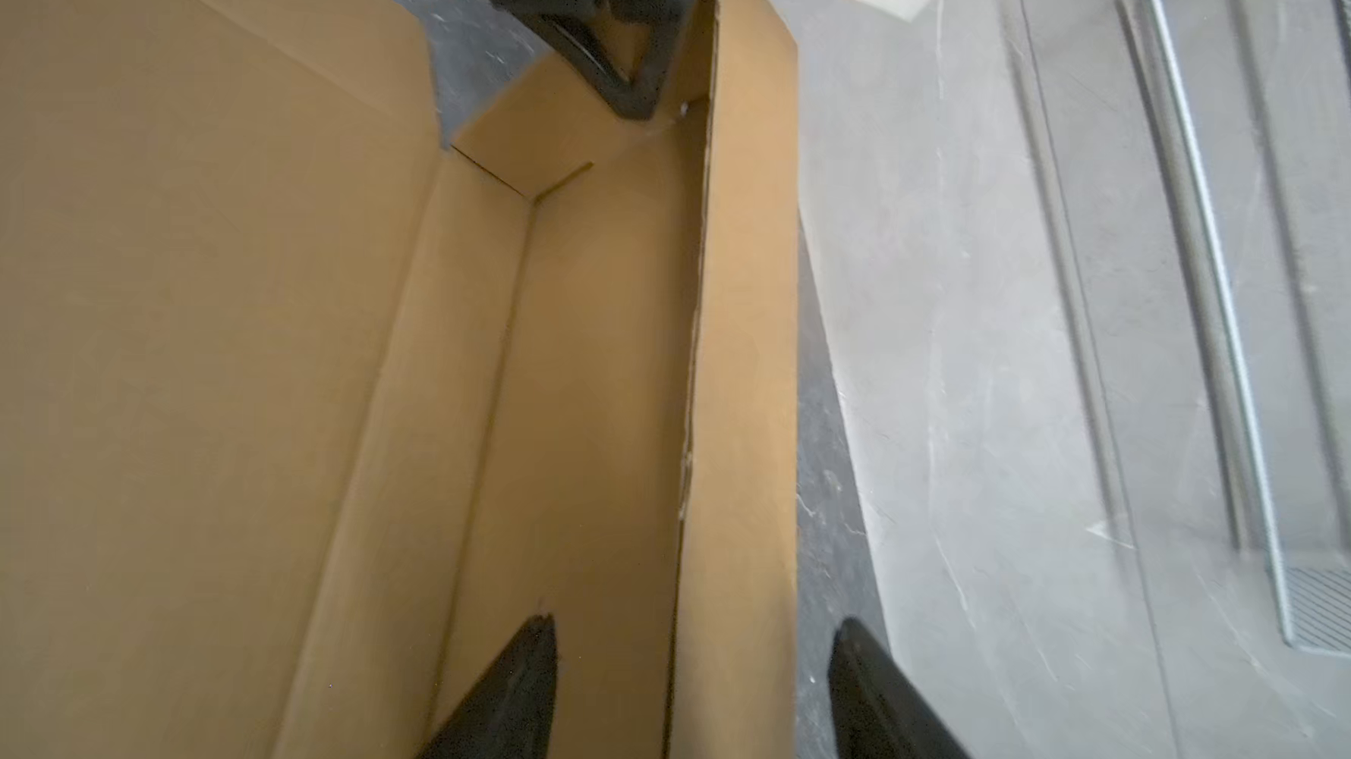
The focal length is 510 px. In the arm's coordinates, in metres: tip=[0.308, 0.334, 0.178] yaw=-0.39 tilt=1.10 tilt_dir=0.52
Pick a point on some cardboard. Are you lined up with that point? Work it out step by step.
Cardboard: pixel (397, 387)
Going straight down, the gripper lands at: (689, 637)
Offset right in the image: about -0.007 m
Offset up in the image: about 0.069 m
Image right, in the arm's axes = (cos(yaw), sin(yaw)) = (cos(-0.39), sin(-0.39)) = (0.925, -0.380)
Image up, in the arm's axes = (-sin(yaw), cos(yaw)) = (0.380, 0.925)
Move = offset right * image right + offset up * image up = -0.007 * (0.925, -0.380) + 0.069 * (0.380, 0.925) = (0.020, 0.066) m
New position = tip + move = (0.308, 0.334) + (0.020, 0.066) = (0.328, 0.400) m
Length of the move = sqrt(0.020^2 + 0.066^2) = 0.069 m
Lined up (within 0.02 m)? 0.069 >= 0.02, so no
